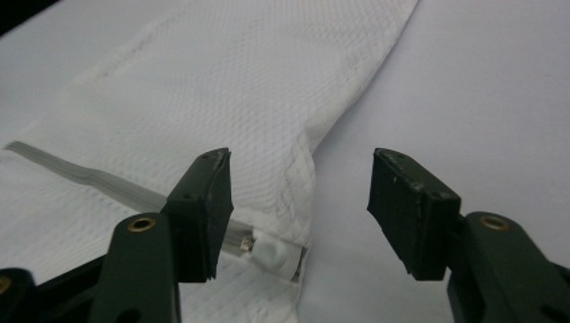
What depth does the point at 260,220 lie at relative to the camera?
0.14m

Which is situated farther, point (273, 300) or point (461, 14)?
point (461, 14)

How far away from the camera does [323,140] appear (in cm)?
18.1

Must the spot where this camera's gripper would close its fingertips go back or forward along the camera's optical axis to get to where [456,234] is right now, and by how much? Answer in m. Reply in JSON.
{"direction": "back", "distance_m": 0.041}

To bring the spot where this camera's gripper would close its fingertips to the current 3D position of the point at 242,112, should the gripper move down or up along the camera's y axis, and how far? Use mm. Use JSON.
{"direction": "up", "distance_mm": 42}

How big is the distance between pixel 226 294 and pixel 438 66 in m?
0.19

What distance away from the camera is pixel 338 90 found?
0.663ft

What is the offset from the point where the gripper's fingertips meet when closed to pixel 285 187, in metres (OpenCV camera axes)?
(-0.008, 0.008, 0.049)

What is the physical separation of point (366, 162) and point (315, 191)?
34mm

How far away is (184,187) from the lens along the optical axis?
0.252 ft

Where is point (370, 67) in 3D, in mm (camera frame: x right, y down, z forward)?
(62, -67, 209)

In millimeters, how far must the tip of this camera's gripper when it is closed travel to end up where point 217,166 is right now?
38

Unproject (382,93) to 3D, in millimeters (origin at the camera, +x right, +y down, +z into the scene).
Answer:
(65, -45, 195)

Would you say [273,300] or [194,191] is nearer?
[194,191]

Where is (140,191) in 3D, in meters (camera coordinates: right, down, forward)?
(-0.091, 0.019, 0.183)

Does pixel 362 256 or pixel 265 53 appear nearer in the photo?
pixel 362 256

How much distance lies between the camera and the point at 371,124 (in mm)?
181

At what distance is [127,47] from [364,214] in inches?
12.57

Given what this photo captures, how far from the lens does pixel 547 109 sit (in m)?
0.16

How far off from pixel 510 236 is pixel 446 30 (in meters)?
0.21

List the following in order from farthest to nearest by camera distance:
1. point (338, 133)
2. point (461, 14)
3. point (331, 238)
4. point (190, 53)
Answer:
point (190, 53) → point (461, 14) → point (338, 133) → point (331, 238)

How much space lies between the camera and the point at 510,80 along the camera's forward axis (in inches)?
7.01

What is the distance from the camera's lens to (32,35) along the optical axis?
17.35 inches

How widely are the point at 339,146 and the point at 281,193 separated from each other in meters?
0.05

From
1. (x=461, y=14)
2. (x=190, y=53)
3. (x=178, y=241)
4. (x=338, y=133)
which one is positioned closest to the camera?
(x=178, y=241)

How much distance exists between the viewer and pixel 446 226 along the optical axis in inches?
2.87

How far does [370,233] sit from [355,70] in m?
0.12
